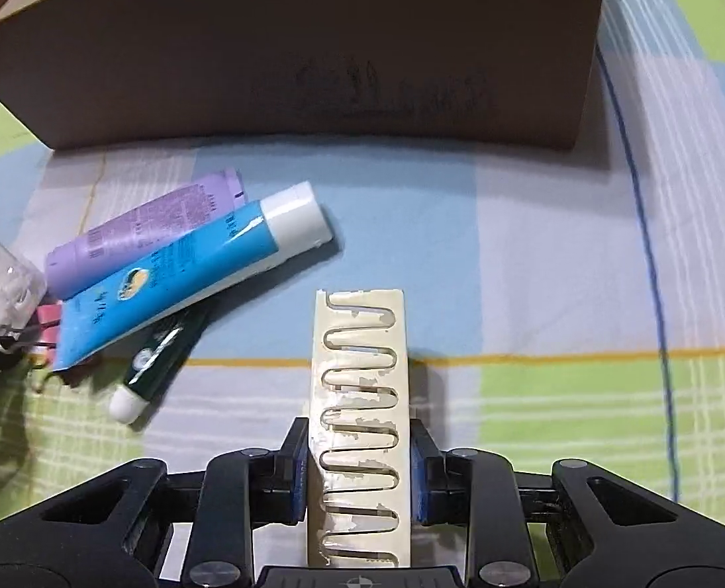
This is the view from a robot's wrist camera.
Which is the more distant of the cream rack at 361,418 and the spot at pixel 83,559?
The cream rack at 361,418

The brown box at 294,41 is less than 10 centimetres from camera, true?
No

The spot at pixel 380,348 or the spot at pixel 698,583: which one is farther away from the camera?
The spot at pixel 380,348

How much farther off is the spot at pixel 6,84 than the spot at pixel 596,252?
3.7 centimetres

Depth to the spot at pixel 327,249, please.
21.5 centimetres

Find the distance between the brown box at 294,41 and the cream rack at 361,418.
15.0 centimetres

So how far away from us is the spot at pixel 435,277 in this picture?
19.9 centimetres

